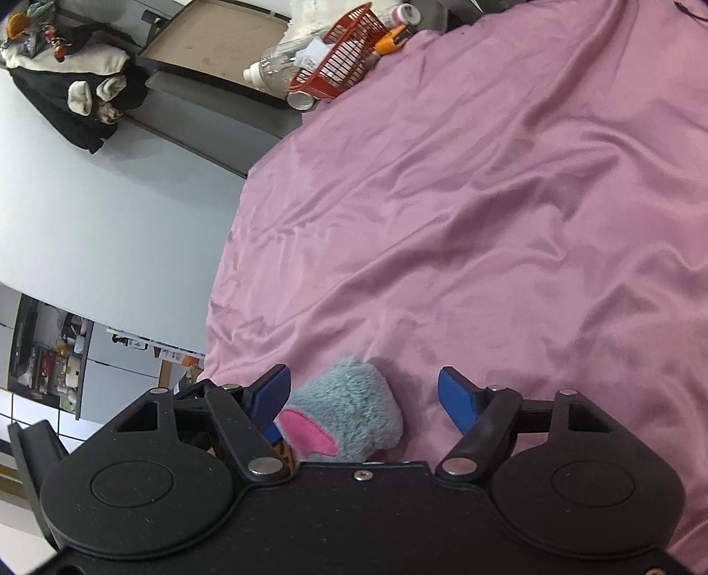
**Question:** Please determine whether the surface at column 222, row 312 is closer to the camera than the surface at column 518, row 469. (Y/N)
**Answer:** N

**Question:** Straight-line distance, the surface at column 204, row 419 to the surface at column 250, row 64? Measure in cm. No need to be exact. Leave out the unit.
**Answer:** 84

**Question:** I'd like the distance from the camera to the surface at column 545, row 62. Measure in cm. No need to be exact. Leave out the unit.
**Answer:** 20

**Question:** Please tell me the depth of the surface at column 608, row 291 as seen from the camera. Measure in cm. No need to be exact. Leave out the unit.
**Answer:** 14

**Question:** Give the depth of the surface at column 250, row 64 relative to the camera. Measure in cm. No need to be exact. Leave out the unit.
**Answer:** 63

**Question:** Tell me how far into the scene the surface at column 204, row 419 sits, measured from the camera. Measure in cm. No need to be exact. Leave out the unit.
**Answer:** 8

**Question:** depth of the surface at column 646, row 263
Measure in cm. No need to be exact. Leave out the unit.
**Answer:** 13

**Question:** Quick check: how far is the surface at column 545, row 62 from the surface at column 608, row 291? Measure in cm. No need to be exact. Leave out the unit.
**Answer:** 21

